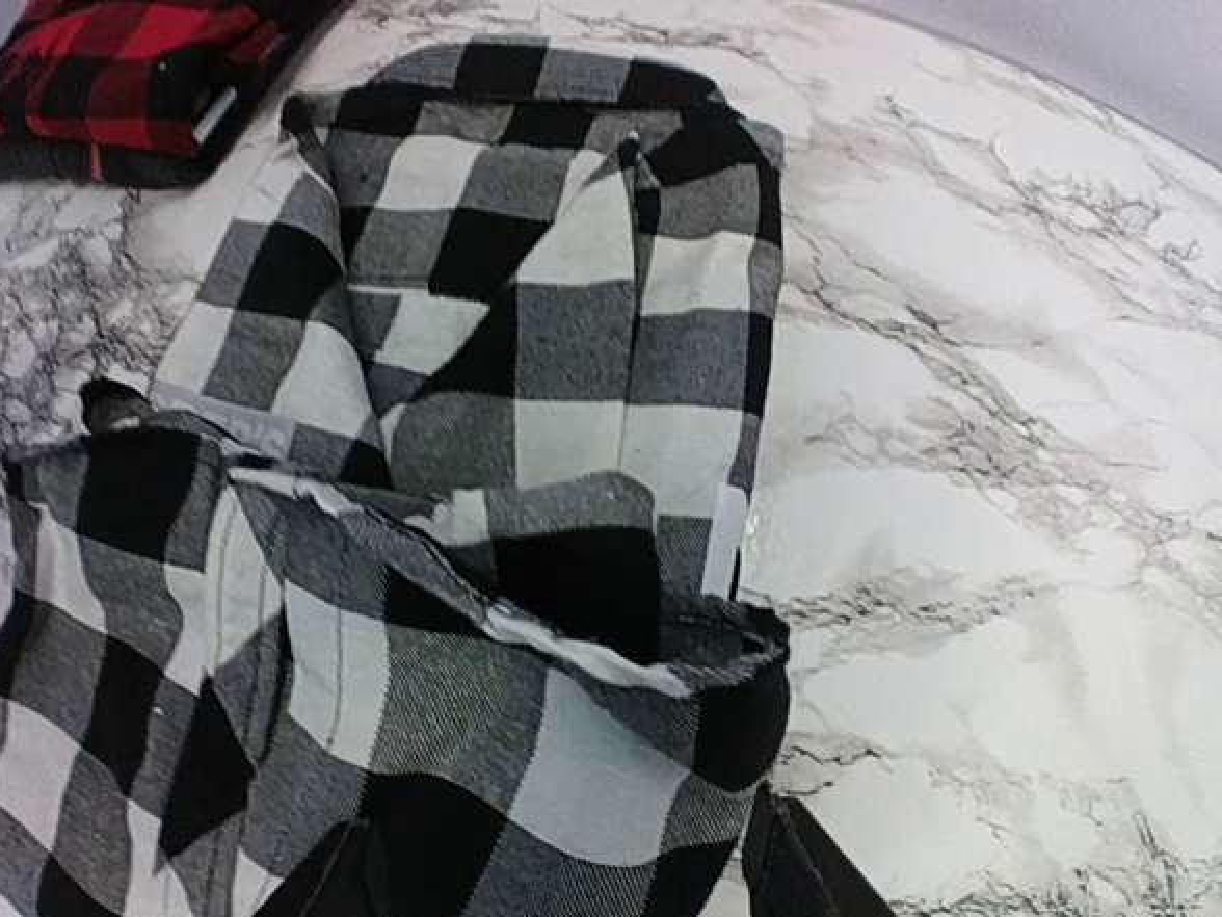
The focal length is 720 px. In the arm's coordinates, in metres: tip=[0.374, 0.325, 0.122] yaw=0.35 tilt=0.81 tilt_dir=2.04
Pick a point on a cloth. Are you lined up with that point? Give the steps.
Cloth: pixel (402, 604)
Spot straight below the gripper: (579, 817)
Error right in the image ≈ -0.039 m
Error up in the image ≈ 0.048 m
Image right, in the arm's axes = (cos(yaw), sin(yaw)) = (cos(0.35), sin(0.35)) = (0.939, 0.343)
Image up, in the arm's axes = (-sin(yaw), cos(yaw)) = (-0.343, 0.939)
Move = error right × image right + error up × image up = -0.039 × (0.939, 0.343) + 0.048 × (-0.343, 0.939) = (-0.053, 0.032) m
New position = tip + move = (0.374, 0.325) + (-0.053, 0.032) = (0.321, 0.357) m
Distance to move = √((-0.053)² + 0.032²) = 0.062 m
Lined up (within 0.02 m)? 0.062 ≥ 0.02, so no
